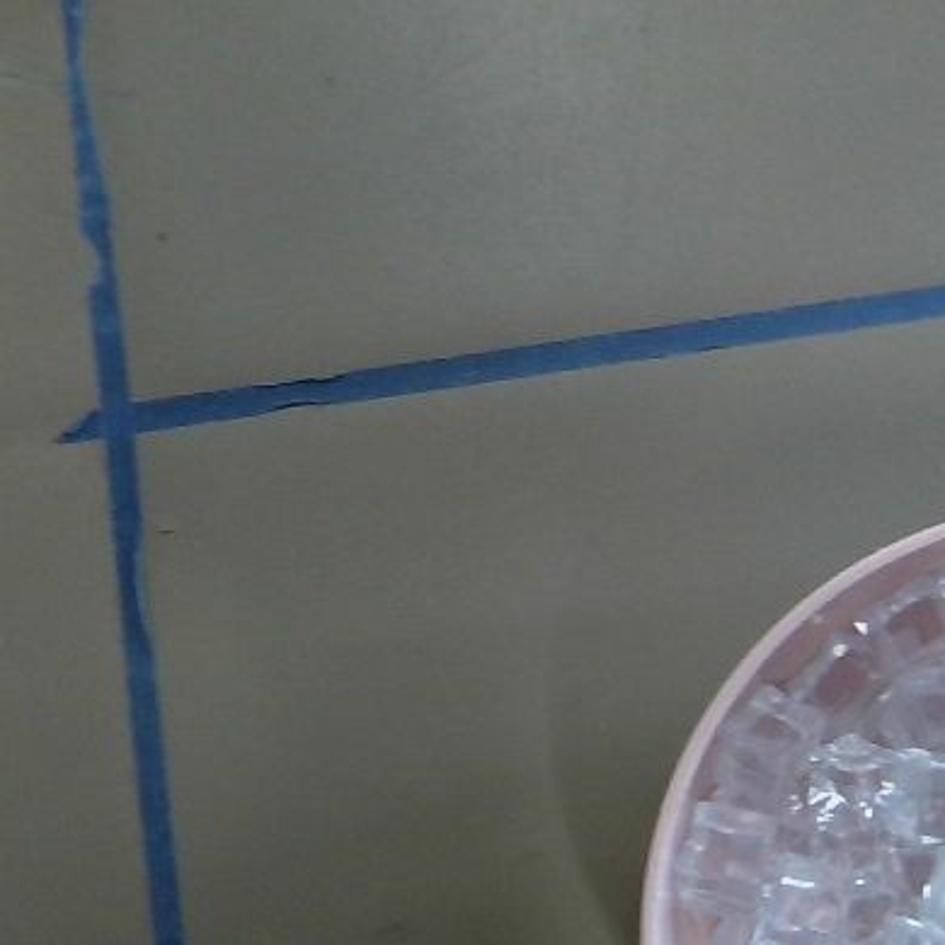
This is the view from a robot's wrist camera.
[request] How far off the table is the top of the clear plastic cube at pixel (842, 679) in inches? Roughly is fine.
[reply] approx. 2 in
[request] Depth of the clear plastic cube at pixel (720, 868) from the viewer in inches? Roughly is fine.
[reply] approx. 12 in
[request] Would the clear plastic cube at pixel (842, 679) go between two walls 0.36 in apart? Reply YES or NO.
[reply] NO
